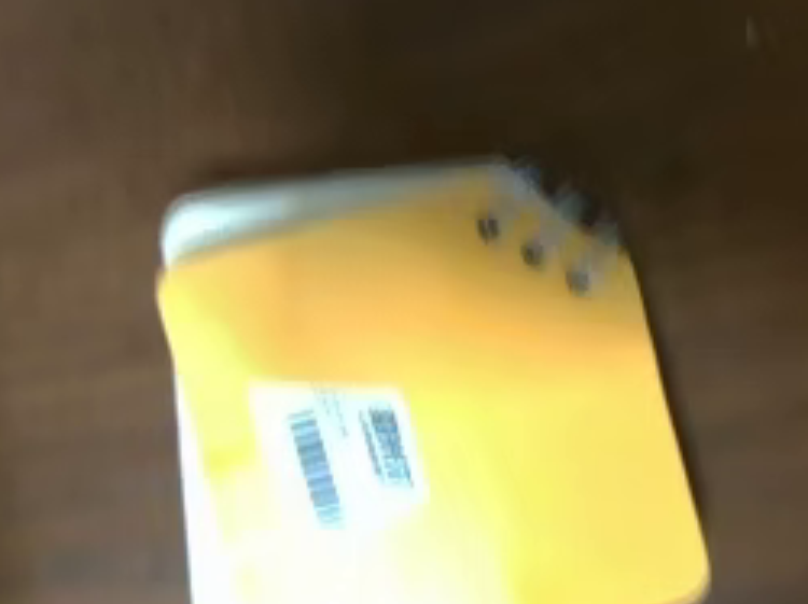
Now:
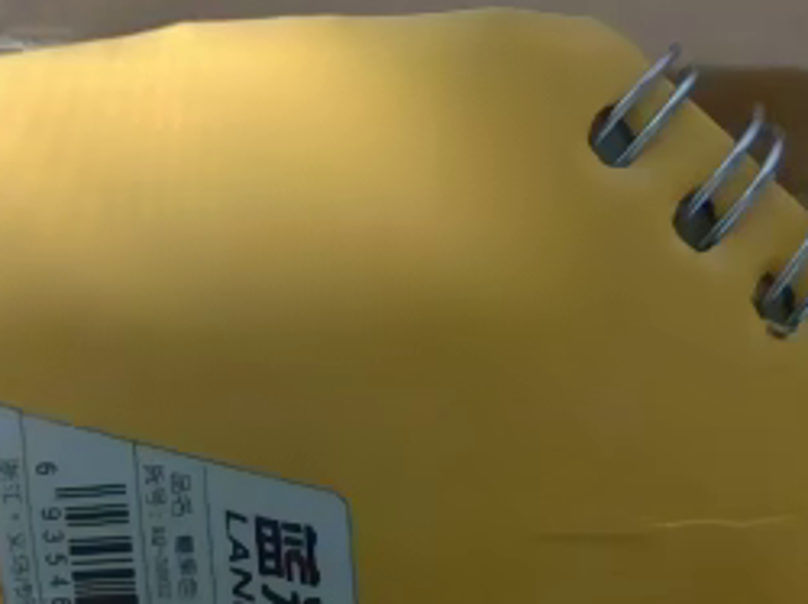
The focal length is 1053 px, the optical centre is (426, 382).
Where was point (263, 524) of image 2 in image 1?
moved
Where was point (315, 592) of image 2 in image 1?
moved
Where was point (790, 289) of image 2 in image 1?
moved
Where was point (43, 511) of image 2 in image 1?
moved
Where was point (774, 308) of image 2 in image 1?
moved
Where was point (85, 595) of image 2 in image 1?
moved
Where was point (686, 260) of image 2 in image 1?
moved
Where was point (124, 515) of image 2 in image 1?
moved
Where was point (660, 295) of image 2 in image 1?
moved
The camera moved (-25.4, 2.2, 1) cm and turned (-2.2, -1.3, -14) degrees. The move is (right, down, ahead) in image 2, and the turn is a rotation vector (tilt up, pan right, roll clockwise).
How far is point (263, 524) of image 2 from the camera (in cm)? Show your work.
Match in image 1: it moved, so can't triangulate
Depth ≈ 7.4 cm
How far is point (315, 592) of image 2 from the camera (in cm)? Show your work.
Match in image 1: it moved, so can't triangulate
Depth ≈ 7.4 cm
